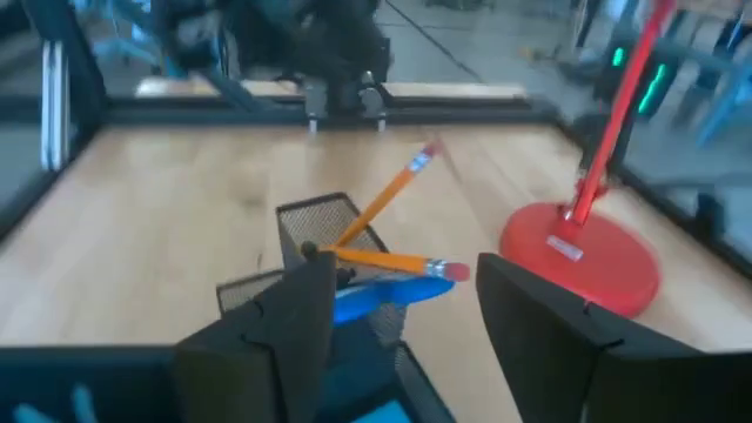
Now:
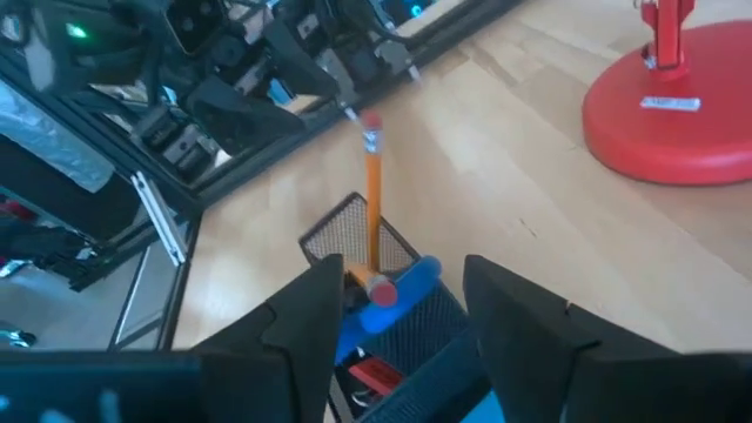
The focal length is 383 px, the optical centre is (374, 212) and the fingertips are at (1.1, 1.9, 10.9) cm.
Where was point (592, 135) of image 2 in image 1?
[507, 244]
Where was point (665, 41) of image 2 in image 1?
[581, 206]
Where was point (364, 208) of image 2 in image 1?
[347, 210]
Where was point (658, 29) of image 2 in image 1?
[580, 196]
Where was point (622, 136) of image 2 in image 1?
[529, 254]
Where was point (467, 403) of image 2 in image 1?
[361, 409]
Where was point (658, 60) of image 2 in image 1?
[573, 215]
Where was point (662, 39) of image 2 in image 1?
[580, 203]
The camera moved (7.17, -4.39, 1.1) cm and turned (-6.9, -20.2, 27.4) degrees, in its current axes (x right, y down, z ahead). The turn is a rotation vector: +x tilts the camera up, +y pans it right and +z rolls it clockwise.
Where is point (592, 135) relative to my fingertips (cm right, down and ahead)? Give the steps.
Match in image 1: (507, 244)
Lens distortion: small
Corrected for the turn = (507, 244) rotated by (6.9, 20.2, -27.4) degrees = (672, 84)
Shift in x = 672 - 592 = 80 px
Pixels from centre = 672 - 374 = 298 px
Depth = (focal length · move right - pixels from centre · move ahead) / shift = (383 · 7.17 - 298 · 1.1) / 80 = (2746.11 - 327.8) / 80 = 2418.31 / 80 = 30.2 cm
Right of the camera = (x - centre x) · depth / focal length = (592 - 374) · 30.2 / 383 = 17.2 cm
Down from the camera = (y - centre y) · depth / focal length = (135 - 212) · 30.2 / 383 = -6.1 cm
From the fingertips = (right, down, depth) - fingertips = (17.2, -6.1, 30.2) - (1.1, 1.9, 10.9) = (16.1, -8.0, 19.3) cm
Between the fingers? no
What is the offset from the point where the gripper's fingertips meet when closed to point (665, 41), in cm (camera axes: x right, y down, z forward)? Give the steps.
Match in image 1: (581, 206)
Lens distortion: small
Corrected for the turn = (581, 206) rotated by (6.9, 20.2, -27.4) degrees = (760, -17)
Shift in x = 760 - 665 = 95 px
Pixels from centre = 760 - 374 = 386 px
Depth = (focal length · move right - pixels from centre · move ahead) / shift = (383 · 7.17 - 386 · 1.1) / 95 = (2746.11 - 424.6) / 95 = 2321.51 / 95 = 24.4 cm
Right of the camera ≈ 18.8 cm
Down from the camera ≈ -11.0 cm
From the fingertips = (right, down, depth) - fingertips = (18.8, -11.0, 24.4) - (1.1, 1.9, 10.9) = (17.7, -12.9, 13.5) cm
Between the fingers? no
